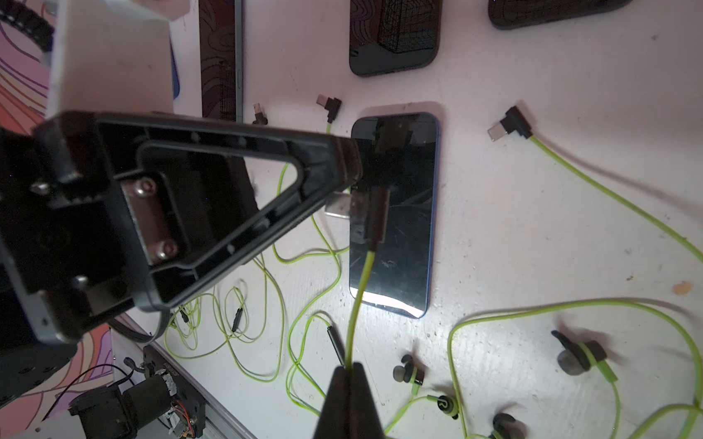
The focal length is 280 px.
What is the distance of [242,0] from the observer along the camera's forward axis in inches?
11.79

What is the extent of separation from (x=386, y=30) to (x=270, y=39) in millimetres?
135

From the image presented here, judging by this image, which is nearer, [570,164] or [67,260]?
[67,260]

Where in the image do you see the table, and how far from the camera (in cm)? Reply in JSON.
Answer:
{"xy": [527, 238], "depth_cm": 18.4}

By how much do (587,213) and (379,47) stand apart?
17.8 centimetres

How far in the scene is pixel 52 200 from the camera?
0.094 metres

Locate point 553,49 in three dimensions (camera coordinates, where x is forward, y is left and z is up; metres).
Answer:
(0.166, -0.120, 0.095)

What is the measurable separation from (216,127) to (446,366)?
227 mm

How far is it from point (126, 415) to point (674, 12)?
2.252 ft

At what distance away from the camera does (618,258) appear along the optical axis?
0.529 feet

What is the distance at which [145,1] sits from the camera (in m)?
0.113

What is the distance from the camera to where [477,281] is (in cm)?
20.5

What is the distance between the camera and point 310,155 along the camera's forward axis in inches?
3.76

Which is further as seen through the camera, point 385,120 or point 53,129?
point 385,120

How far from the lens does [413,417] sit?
9.60 inches

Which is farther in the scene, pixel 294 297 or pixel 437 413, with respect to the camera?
pixel 294 297

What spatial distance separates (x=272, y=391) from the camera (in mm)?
350

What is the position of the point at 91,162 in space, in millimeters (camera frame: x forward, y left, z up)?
(93, 87, 18)

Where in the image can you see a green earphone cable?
(357, 300)
